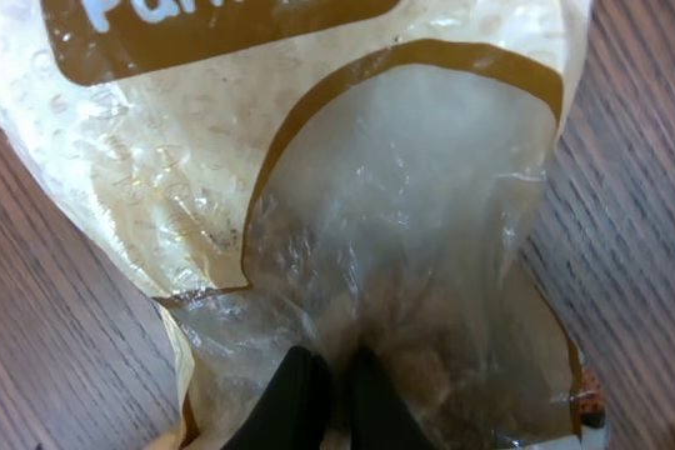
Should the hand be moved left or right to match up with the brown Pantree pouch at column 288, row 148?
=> My answer: left.
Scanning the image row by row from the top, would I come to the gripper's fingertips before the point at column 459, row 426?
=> Yes.
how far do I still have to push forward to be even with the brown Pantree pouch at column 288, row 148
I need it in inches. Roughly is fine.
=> Around 2 inches to go.
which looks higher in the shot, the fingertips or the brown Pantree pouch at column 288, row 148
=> In the shot, the brown Pantree pouch at column 288, row 148 appears higher than the fingertips.
